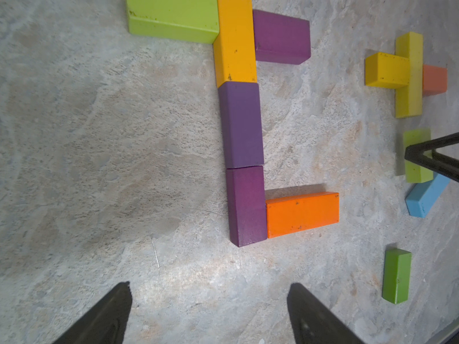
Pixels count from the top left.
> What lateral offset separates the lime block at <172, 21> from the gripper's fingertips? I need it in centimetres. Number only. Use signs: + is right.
-2.4
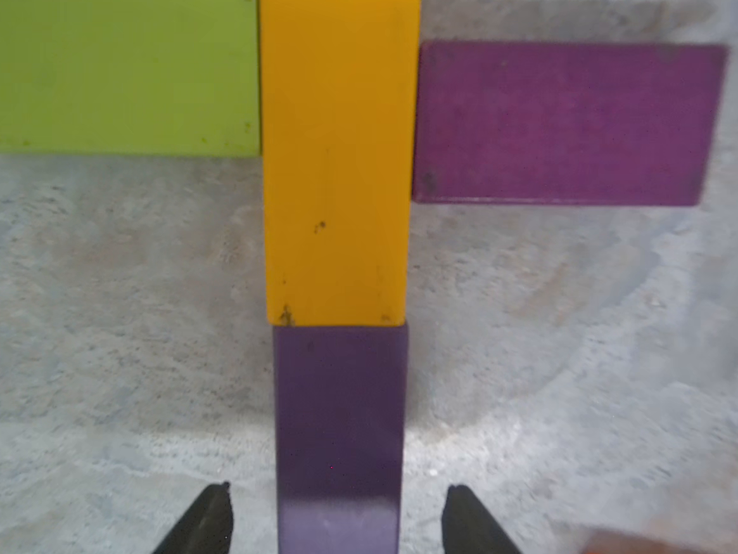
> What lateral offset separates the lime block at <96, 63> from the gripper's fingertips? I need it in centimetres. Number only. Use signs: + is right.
-4.4
